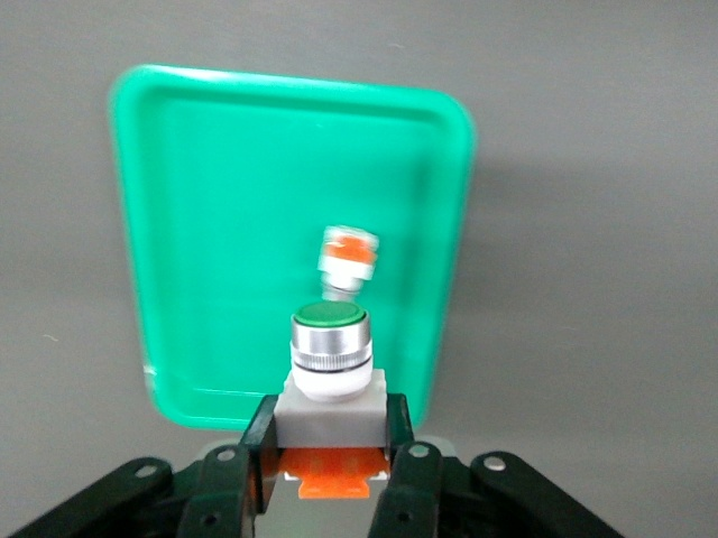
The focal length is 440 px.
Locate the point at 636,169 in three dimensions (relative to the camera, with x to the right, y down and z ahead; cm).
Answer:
(23.0, -8.7, 36.2)

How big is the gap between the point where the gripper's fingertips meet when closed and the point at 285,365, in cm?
28.3

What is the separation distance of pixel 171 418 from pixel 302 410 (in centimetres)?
34.5

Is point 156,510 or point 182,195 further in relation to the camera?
point 182,195

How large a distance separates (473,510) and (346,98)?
283 millimetres

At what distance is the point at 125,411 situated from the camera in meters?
0.461

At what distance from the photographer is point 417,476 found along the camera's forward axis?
106 mm

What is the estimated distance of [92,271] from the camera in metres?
0.393

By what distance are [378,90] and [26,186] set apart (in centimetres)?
30.2

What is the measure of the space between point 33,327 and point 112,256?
12.0cm

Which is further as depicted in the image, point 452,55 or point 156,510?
point 452,55

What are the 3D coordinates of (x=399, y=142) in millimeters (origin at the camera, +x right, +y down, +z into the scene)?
(30, -105, 349)

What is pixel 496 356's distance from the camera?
1.438ft

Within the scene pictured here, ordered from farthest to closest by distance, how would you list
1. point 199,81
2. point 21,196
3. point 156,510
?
point 21,196 → point 199,81 → point 156,510

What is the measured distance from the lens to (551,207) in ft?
1.229

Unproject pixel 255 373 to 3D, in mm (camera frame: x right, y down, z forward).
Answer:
(-109, 102, 440)

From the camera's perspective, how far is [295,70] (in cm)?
32.7

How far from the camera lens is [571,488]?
0.520 m

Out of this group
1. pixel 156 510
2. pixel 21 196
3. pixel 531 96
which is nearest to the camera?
pixel 156 510

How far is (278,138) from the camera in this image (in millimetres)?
347

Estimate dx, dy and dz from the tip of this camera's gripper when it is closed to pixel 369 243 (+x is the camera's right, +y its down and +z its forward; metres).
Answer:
(0.016, -0.087, 0.195)

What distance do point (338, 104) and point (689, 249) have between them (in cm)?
34.0

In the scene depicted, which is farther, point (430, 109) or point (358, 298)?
point (358, 298)

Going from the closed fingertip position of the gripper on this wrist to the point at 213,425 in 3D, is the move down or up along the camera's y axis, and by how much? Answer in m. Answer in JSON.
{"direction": "down", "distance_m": 0.091}

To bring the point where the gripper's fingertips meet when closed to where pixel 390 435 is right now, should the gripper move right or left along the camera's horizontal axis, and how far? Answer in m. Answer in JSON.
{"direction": "right", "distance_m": 0.019}

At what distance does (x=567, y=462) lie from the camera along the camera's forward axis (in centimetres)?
50.1

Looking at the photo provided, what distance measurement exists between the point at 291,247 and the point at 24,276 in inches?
9.74
